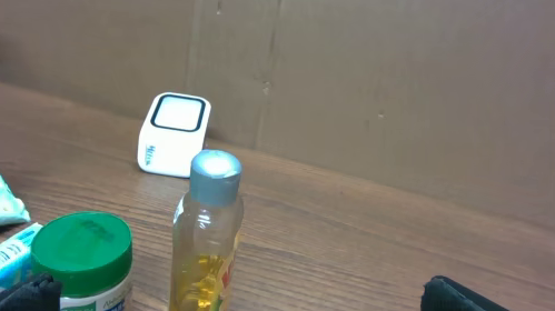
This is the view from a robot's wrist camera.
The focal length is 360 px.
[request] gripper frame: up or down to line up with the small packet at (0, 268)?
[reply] down
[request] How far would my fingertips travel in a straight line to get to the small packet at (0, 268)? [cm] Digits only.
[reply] 24.8
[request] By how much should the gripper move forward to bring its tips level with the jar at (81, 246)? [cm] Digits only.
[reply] 12.7
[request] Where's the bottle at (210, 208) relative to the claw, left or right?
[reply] left
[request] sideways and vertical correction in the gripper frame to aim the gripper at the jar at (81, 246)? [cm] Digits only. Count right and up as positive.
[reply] (-11.7, -8.5)
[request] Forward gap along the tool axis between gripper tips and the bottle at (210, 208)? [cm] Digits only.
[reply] 11.3
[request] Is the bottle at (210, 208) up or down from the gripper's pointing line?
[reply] down
